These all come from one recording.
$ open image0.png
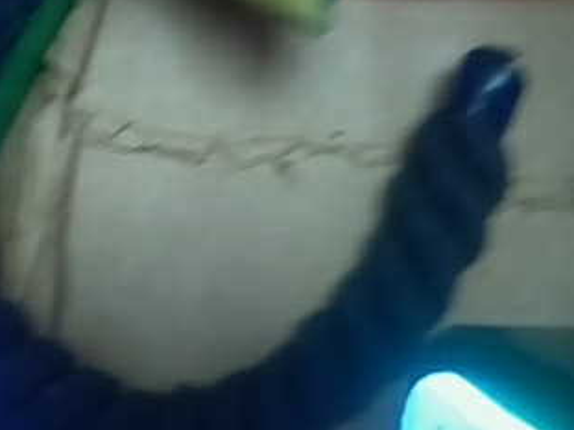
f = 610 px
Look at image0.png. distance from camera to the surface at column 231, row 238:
11.2 cm.
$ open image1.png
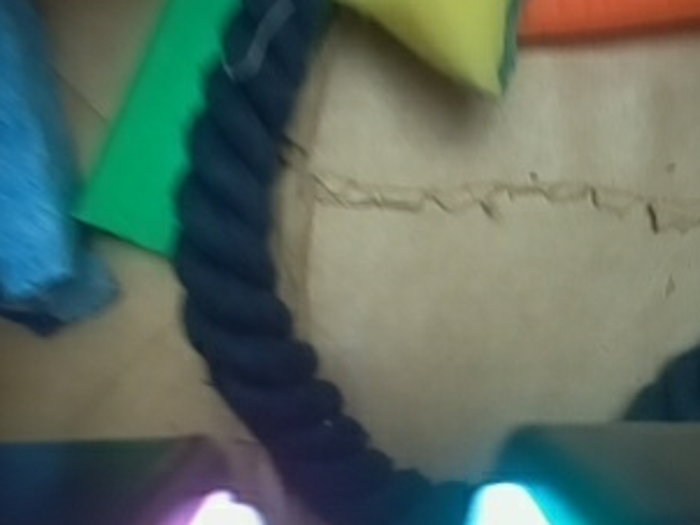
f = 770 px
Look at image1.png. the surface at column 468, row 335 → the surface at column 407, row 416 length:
2.1 cm.
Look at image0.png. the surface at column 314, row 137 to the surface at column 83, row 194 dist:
4.4 cm.
